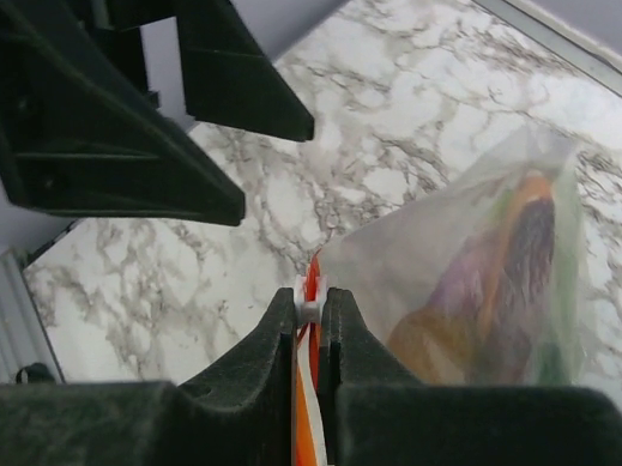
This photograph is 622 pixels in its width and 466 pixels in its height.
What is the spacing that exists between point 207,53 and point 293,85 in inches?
16.75

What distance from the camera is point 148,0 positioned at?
0.715 feet

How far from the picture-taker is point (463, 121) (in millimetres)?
541

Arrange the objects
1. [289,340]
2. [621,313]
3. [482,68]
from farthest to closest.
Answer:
[482,68] → [621,313] → [289,340]

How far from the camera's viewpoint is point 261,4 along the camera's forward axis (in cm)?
63.8

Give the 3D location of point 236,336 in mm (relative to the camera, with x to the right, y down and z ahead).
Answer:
(-83, 116, 535)

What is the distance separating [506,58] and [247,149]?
34.2 cm

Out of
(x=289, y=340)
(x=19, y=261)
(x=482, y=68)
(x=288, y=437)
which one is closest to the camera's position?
(x=288, y=437)

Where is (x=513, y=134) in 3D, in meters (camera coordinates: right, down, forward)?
(0.226, -0.110, 0.514)

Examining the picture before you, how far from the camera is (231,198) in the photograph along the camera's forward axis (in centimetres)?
16.8

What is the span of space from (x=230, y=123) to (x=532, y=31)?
0.474m

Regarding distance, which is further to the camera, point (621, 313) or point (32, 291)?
point (32, 291)

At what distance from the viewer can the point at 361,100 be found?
599mm

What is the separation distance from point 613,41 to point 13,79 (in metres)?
0.582

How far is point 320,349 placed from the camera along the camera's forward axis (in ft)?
0.308

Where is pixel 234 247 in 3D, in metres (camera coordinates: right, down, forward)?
(-0.092, 0.018, 0.579)

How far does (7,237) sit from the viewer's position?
689 millimetres

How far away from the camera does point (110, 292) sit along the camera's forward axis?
615 mm

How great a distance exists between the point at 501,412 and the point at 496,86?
1.905 feet

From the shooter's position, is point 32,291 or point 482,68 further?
point 32,291

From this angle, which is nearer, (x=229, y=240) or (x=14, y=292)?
(x=229, y=240)

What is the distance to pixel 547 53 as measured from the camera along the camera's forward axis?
53.8cm

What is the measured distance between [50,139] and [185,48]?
0.302 feet
